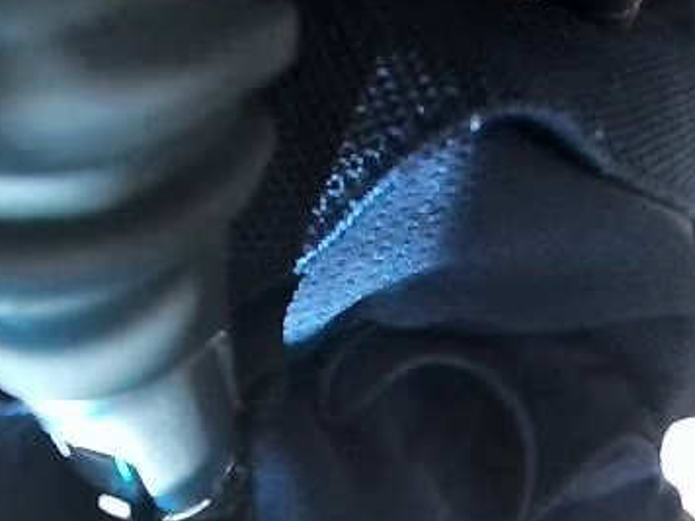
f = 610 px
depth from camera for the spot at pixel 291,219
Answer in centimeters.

I'd estimate 7.0 centimeters.

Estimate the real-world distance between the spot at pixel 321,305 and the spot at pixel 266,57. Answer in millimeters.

Straight line: 28 millimeters.

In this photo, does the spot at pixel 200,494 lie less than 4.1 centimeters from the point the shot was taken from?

Nope

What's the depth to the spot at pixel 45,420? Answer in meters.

0.068 meters.

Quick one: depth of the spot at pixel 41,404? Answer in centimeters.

Around 6.5 centimeters.

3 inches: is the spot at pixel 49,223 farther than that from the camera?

Nope

